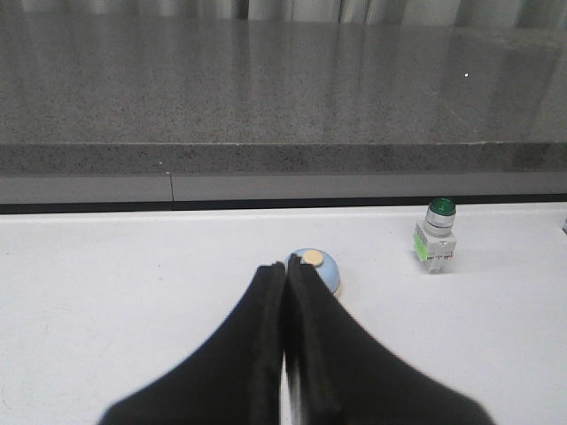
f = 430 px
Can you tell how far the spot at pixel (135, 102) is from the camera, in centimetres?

57.5

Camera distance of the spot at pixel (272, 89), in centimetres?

63.7

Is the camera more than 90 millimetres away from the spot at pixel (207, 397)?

no

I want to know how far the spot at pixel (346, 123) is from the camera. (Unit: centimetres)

54.9

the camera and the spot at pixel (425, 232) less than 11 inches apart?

no

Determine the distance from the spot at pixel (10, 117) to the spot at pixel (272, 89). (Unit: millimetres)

335

